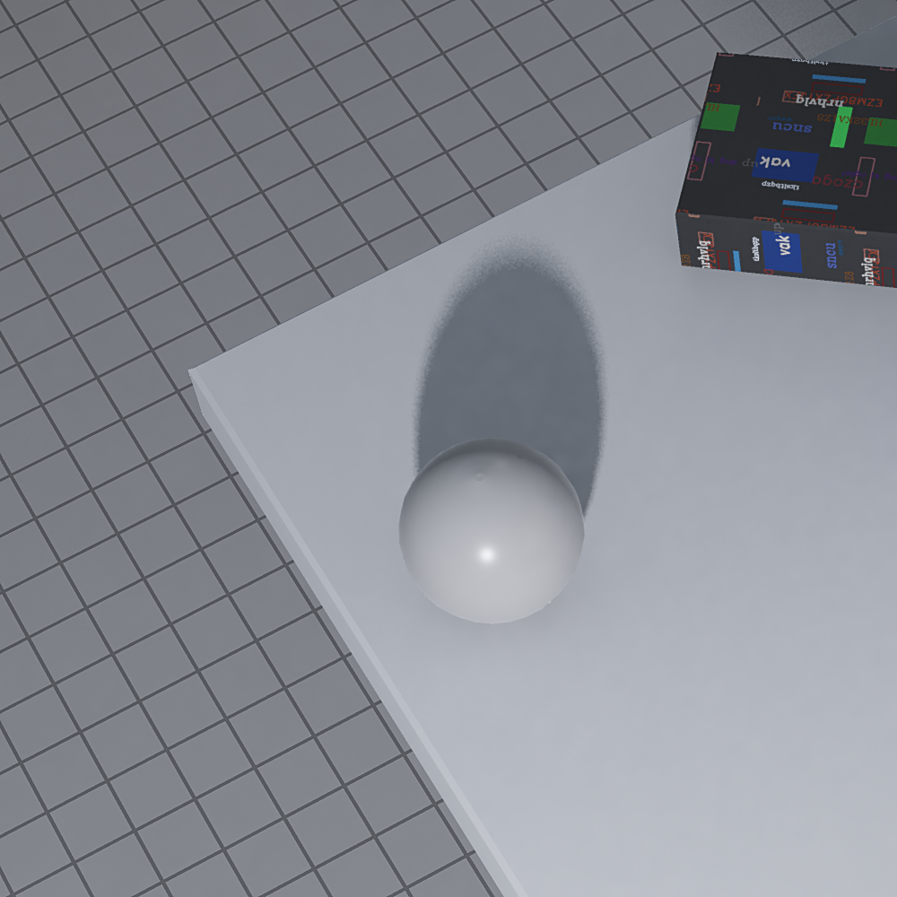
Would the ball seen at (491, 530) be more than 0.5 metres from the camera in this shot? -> Yes.
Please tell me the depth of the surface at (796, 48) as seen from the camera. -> About 2.19 metres.
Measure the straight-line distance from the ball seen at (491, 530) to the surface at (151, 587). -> About 1.02 metres.
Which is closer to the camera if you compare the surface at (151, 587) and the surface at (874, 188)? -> The surface at (874, 188).
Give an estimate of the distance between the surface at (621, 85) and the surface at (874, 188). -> About 1.11 metres.
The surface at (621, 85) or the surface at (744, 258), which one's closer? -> The surface at (744, 258).
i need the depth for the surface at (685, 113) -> About 2.17 metres.
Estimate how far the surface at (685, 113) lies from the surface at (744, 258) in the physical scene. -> About 1.07 metres.
